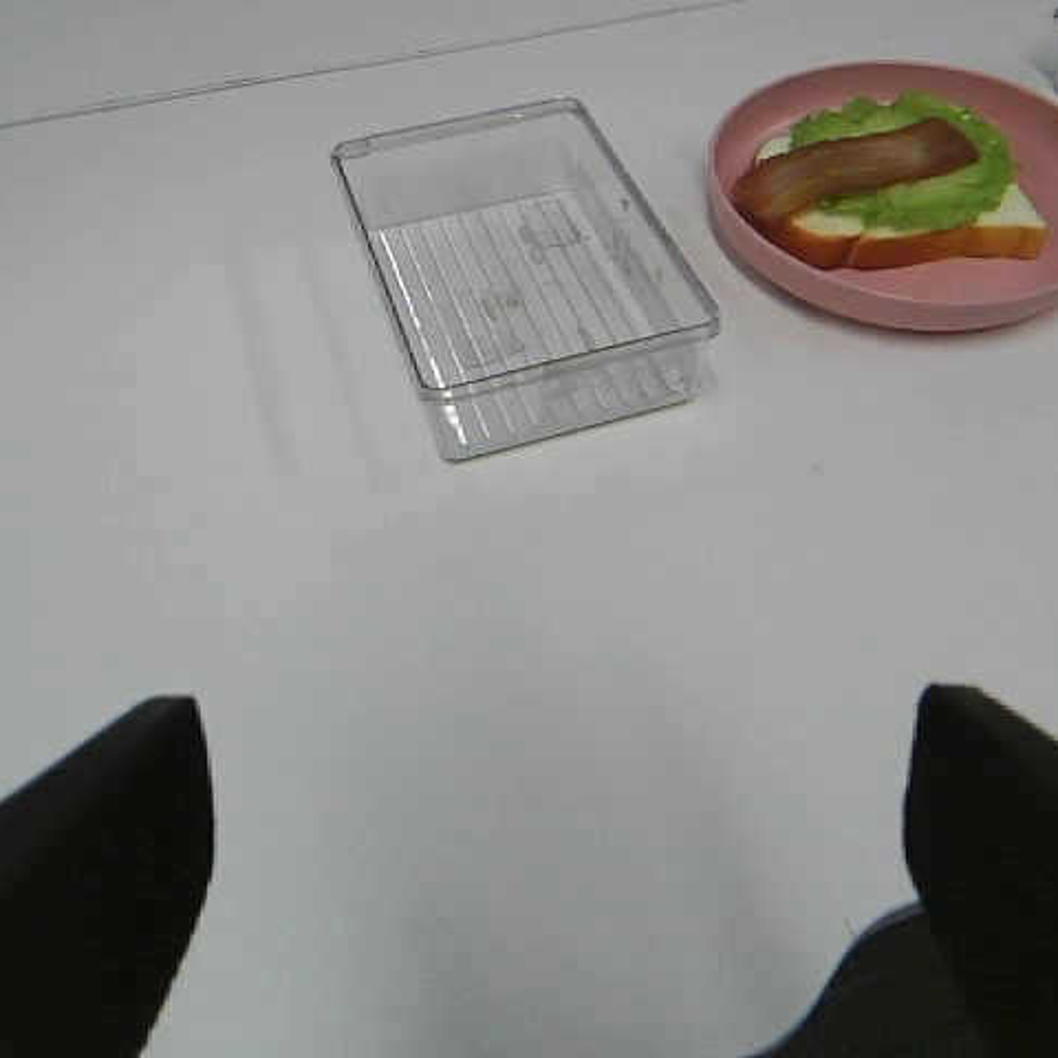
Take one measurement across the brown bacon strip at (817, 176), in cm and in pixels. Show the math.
Actual size ≈ 12.6 cm
Edge pixels: (732, 202), (962, 133)
Size in pixels = √((962 − 732)² + (202 − 133)²) = 240 px
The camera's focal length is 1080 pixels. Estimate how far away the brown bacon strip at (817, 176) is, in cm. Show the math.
Distance = focal length × actual size ÷ size in pixels = 1080 × 12.6 ÷ 240 = 56.7 cm
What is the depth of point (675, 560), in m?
0.439
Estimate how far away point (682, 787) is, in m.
0.376
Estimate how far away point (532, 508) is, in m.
0.457
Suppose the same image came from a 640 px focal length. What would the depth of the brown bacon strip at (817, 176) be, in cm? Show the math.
Distance = focal length × actual size ÷ size in pixels = 640 × 12.6 ÷ 240 = 33.6 cm
